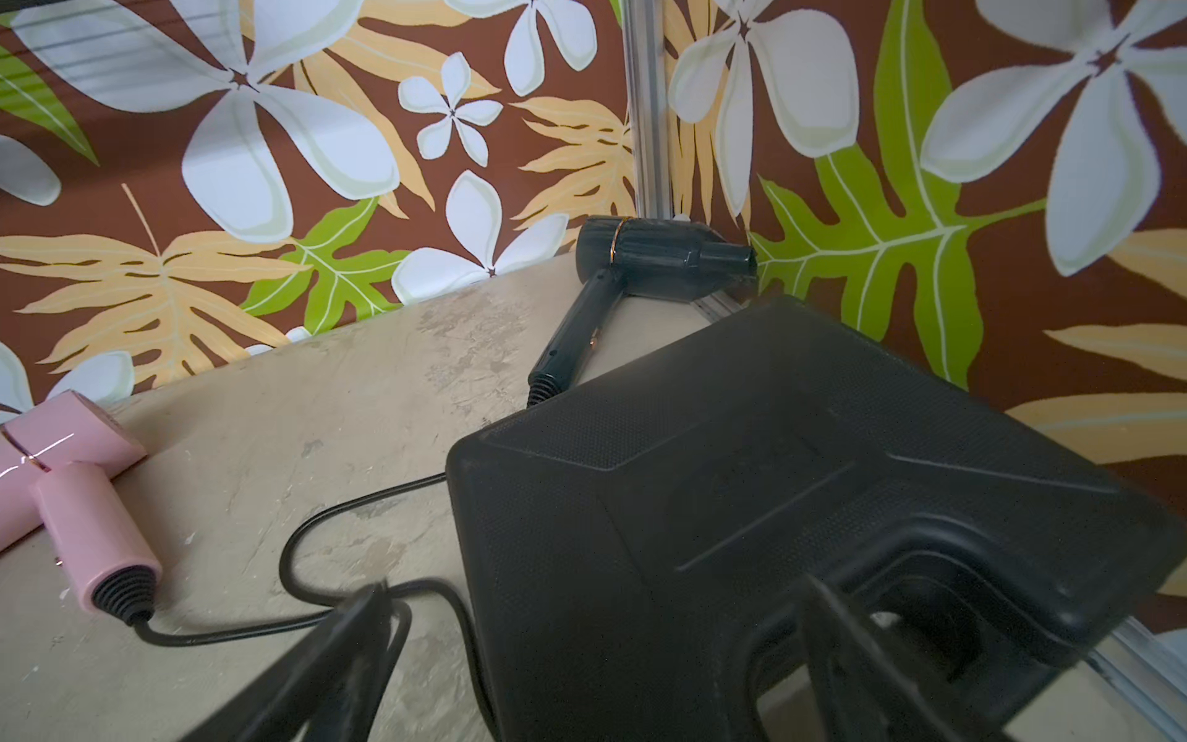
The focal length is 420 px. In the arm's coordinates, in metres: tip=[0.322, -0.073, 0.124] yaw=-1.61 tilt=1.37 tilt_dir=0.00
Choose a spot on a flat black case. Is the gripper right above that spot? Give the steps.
Flat black case: at (770, 450)
Going straight down, the gripper lands at: (622, 693)
Error right in the picture: about 0.069 m
Error up in the picture: about 0.081 m
Picture right, in the arm's axes = (cos(yaw), sin(yaw)) = (cos(-1.61), sin(-1.61)) = (-0.039, -0.999)
Picture up, in the arm's axes = (-sin(yaw), cos(yaw)) = (0.999, -0.039)
Move = error right * picture right + error up * picture up = 0.069 * (-0.039, -0.999) + 0.081 * (0.999, -0.039) = (0.078, -0.072) m
Goal = tip + move = (0.322, -0.073) + (0.078, -0.072) = (0.400, -0.145) m
Length of the move = sqrt(0.078^2 + (-0.072)^2) = 0.106 m
Lined up (within 0.02 m)? 0.106 >= 0.02, so no
